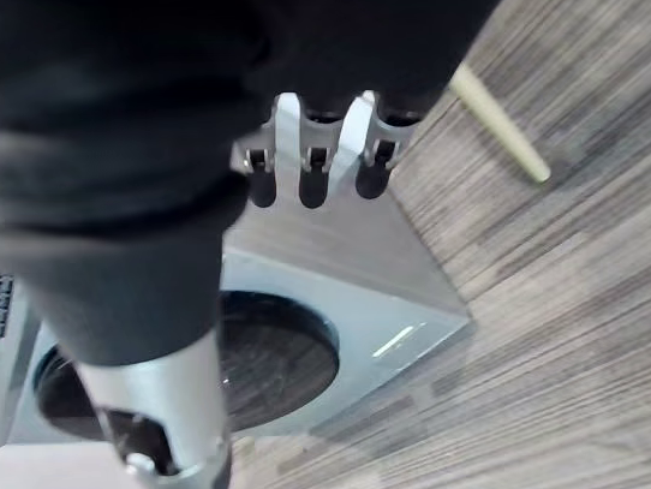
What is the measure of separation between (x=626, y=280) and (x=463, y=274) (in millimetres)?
260

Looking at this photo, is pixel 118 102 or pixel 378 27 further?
pixel 378 27

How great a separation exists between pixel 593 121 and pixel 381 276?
47.6 centimetres

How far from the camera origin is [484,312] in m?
0.706

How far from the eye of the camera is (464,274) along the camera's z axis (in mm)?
759

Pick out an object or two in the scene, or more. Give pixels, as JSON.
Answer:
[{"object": "table leg", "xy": [503, 136]}]

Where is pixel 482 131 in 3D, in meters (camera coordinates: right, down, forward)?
(0.338, -0.244, 0.818)

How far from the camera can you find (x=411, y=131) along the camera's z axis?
0.114 metres

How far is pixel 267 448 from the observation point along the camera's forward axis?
45.39 inches

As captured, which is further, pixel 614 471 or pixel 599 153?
pixel 599 153

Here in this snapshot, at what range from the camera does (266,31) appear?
2.41 inches

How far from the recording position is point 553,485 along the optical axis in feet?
1.804

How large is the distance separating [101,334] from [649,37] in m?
0.858

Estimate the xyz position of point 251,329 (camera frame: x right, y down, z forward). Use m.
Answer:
(-0.086, 0.099, 0.412)

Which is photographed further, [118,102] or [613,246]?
[613,246]

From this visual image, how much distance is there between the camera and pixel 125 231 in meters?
0.080

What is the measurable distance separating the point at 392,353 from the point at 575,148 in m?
0.479

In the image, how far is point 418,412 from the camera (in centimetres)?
75.8
